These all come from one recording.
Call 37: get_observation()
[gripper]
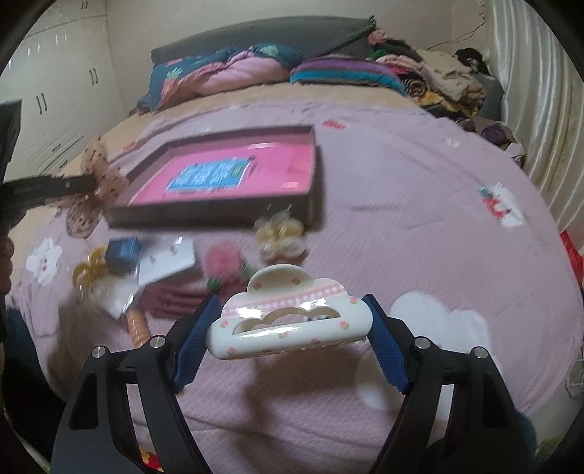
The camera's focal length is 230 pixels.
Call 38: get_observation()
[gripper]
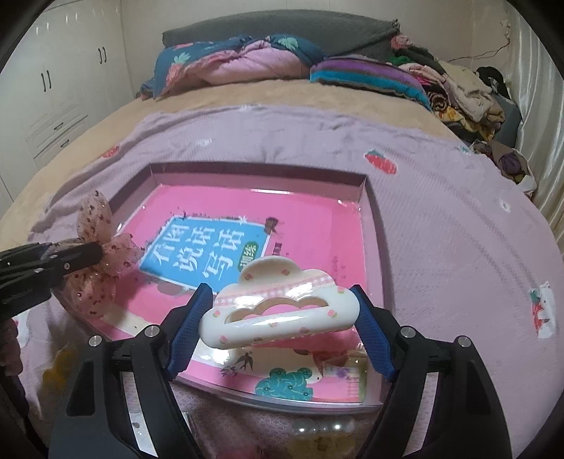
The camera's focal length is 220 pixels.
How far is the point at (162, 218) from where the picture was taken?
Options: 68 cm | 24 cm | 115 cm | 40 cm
24 cm
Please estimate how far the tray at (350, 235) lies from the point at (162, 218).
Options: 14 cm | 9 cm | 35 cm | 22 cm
22 cm
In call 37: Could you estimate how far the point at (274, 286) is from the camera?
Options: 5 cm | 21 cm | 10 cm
10 cm
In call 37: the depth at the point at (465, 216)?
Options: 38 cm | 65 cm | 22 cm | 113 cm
22 cm
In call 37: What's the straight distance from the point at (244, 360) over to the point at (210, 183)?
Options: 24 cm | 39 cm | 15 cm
24 cm
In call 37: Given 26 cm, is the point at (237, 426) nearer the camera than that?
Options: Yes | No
Yes
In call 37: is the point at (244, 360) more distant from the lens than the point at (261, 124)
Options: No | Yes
No
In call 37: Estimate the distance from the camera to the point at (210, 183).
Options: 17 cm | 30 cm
30 cm
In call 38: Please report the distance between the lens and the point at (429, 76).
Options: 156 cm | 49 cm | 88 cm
88 cm
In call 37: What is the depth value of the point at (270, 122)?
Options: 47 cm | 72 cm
47 cm
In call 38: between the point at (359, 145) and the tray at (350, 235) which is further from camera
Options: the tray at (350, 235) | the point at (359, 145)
the point at (359, 145)
